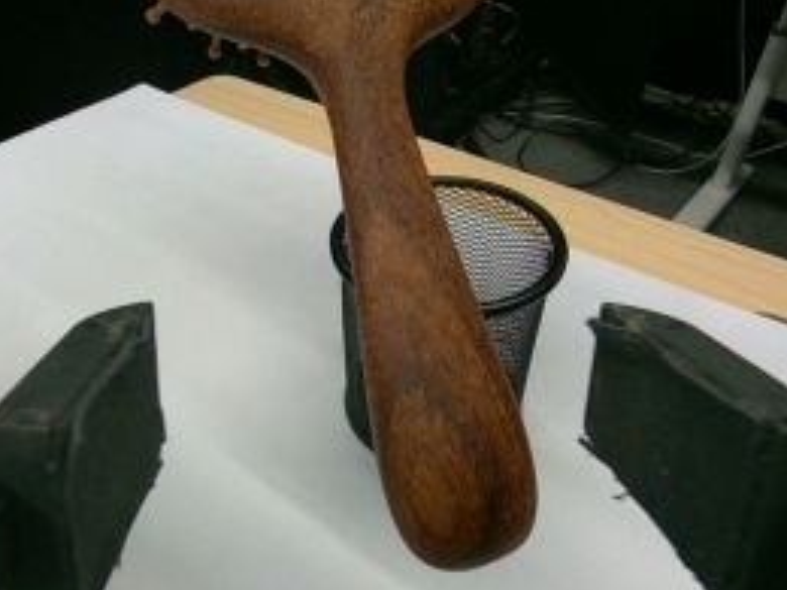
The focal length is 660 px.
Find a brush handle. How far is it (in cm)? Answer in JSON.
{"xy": [452, 452], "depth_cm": 11.3}
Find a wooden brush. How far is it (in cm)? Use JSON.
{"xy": [334, 4], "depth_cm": 13.6}
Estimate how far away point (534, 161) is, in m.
1.709
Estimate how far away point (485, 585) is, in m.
0.249
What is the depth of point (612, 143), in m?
1.757
